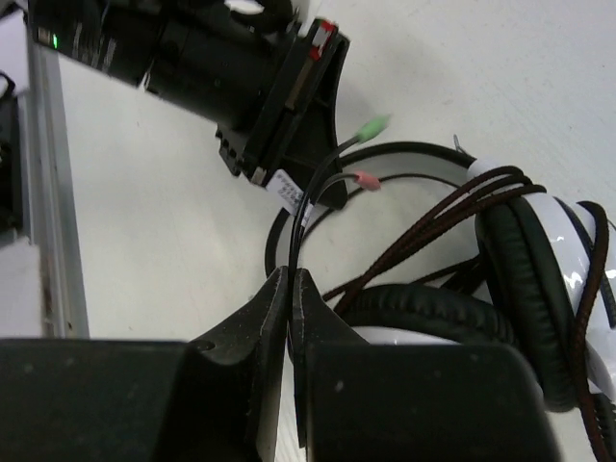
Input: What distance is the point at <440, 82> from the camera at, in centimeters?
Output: 32.4
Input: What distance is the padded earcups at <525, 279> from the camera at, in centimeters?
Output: 15.7
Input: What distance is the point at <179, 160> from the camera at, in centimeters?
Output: 36.1
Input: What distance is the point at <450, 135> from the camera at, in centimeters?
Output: 30.0
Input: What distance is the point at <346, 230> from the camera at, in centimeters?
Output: 28.8
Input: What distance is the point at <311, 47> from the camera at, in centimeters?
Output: 19.2
